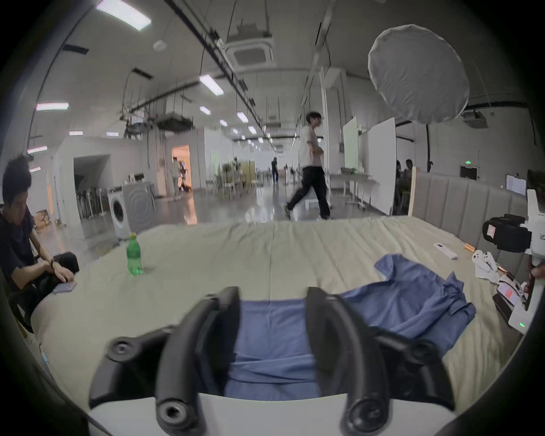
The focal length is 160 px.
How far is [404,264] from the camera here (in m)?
0.429

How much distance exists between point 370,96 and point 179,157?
8.976 meters

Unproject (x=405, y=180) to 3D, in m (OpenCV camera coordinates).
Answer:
(3.260, -0.934, 3.028)

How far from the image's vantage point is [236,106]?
6.168 metres

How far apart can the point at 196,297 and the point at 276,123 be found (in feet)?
27.158

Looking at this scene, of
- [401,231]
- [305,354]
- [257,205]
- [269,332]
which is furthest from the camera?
[257,205]

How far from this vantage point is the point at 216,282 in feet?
1.493

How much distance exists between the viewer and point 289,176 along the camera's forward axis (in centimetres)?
723.5

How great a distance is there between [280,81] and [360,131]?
4.111m

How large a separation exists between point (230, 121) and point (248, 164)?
107.15 inches

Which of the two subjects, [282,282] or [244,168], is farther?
[244,168]

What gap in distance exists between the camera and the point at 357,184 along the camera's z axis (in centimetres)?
397.0

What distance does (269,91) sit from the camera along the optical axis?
5.729m

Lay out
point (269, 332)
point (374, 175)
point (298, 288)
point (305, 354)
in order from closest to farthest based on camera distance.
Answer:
point (305, 354)
point (269, 332)
point (298, 288)
point (374, 175)

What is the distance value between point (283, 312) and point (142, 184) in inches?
106.07

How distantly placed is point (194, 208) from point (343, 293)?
4.374m

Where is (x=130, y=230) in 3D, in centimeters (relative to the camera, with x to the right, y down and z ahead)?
(-206.8, 17.9, 175.6)

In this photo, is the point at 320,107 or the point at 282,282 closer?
the point at 282,282

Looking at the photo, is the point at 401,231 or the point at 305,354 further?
the point at 401,231

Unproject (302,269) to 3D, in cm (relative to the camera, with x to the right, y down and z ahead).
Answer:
(9.9, 16.9, 51.9)

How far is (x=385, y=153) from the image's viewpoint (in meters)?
2.379

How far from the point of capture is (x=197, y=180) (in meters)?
6.602

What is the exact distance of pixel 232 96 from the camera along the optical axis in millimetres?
5484
